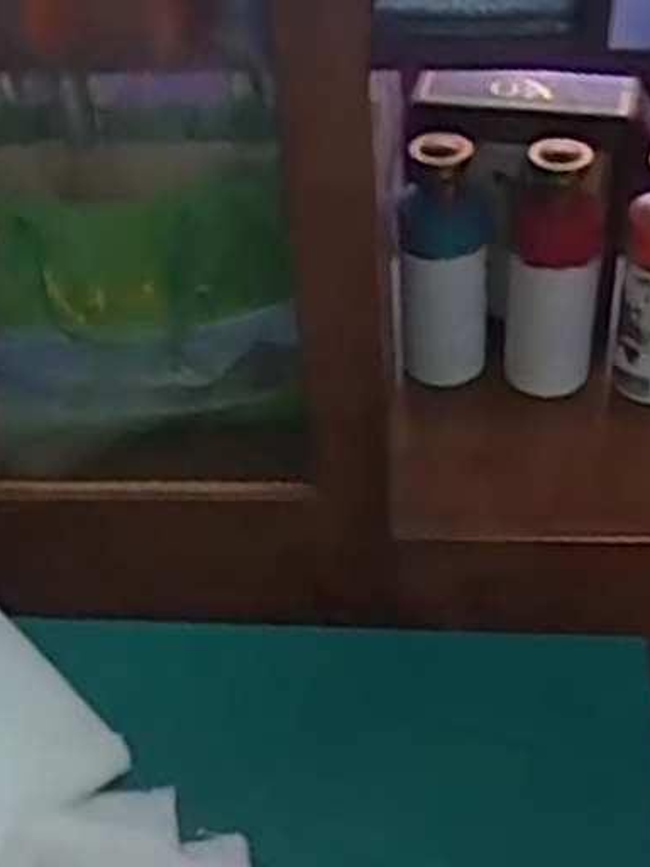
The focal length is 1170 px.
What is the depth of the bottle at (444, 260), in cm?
101.8
